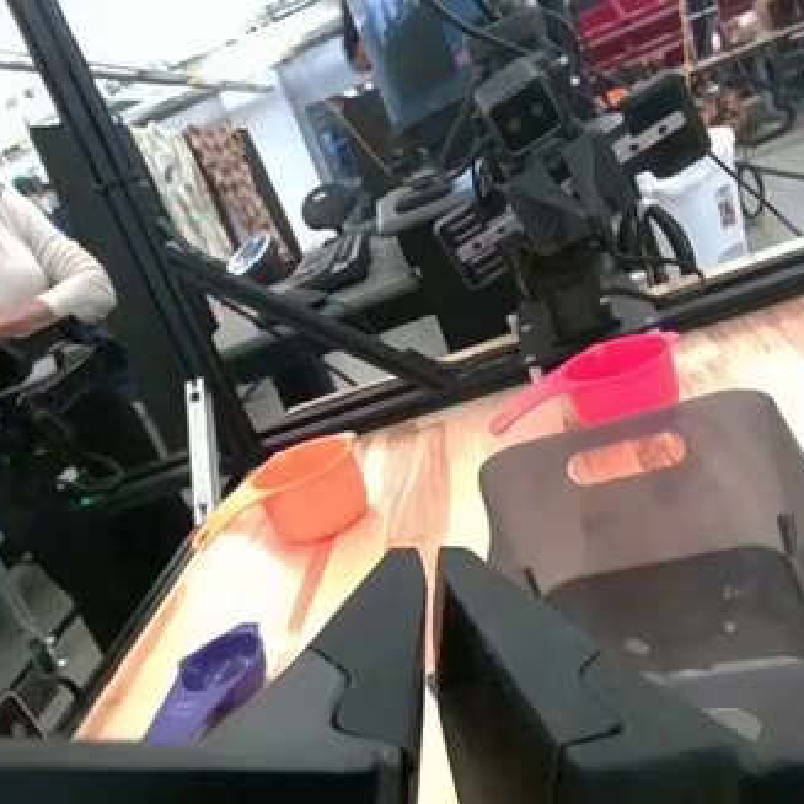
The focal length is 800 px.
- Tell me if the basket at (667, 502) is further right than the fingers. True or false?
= true
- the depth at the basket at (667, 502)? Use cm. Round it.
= 38
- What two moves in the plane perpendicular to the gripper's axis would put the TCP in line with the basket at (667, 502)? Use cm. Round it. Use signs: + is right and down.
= 14, 10
